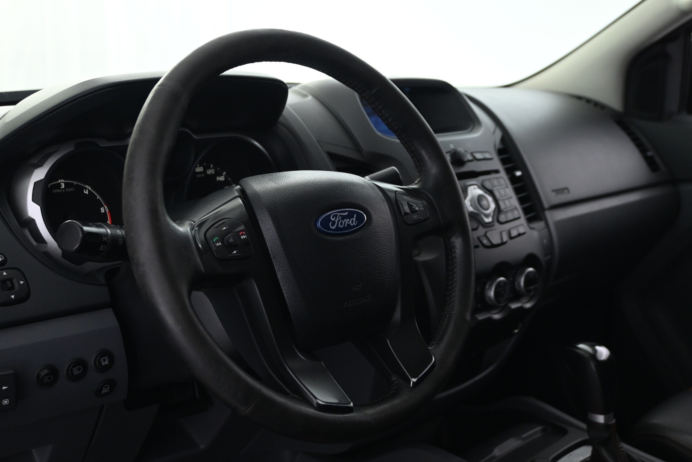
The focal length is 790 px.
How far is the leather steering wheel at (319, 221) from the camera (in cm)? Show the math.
Endpoints: (301, 33), (301, 439)
Actual size ≈ 37.8 cm
Size in the image = 439 - 33 = 406 px
Distance from the camera = focal length · actual size / size in the image = 790 · 37.8 / 406 = 73.6 cm
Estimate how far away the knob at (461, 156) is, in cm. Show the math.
Endpoints: (449, 157), (472, 157)
Actual size ≈ 3.1 cm
Size in the image = 472 - 449 = 23 px
Distance from the camera = focal length · actual size / size in the image = 790 · 3.1 / 23 = 106.5 cm
